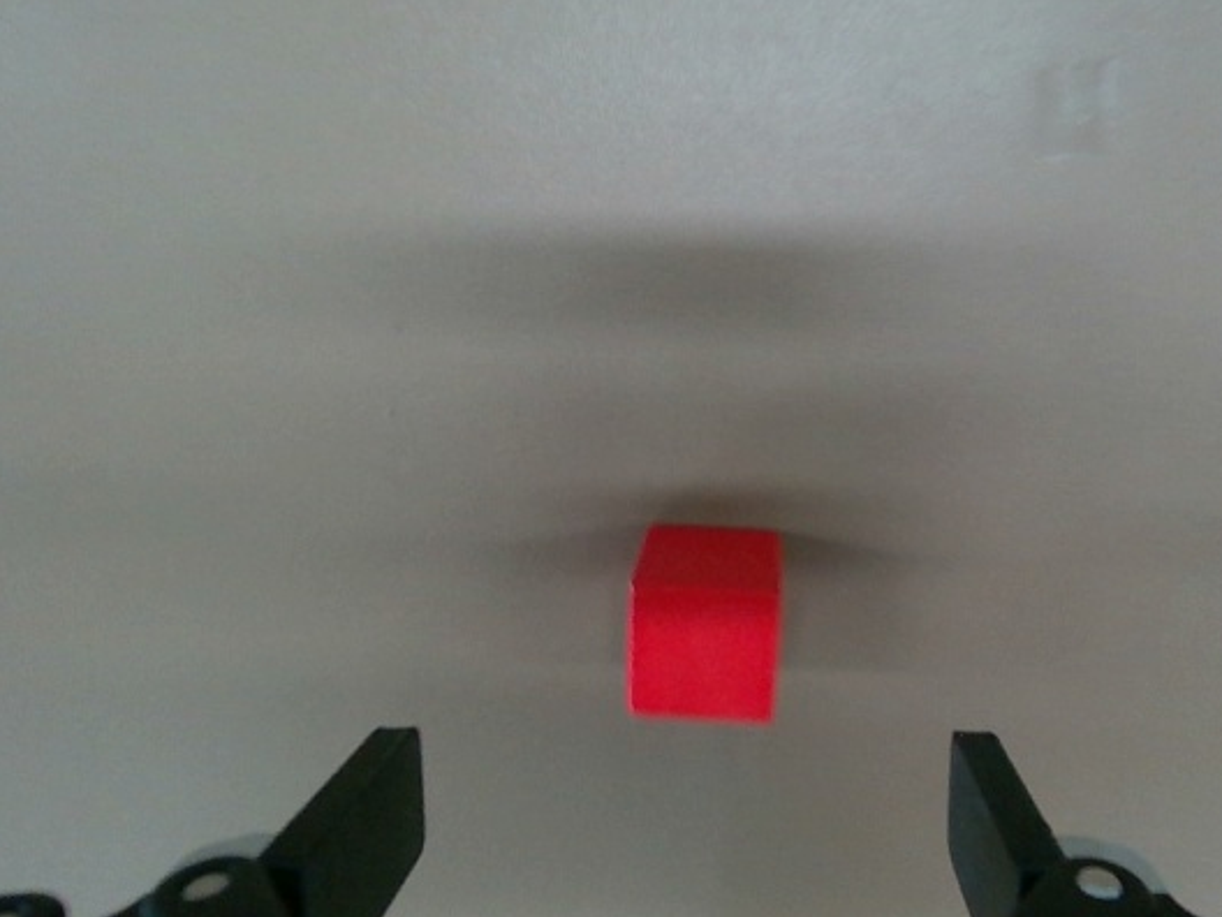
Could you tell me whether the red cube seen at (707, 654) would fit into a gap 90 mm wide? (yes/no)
Yes
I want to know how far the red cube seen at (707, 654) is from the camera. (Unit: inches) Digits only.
11.2
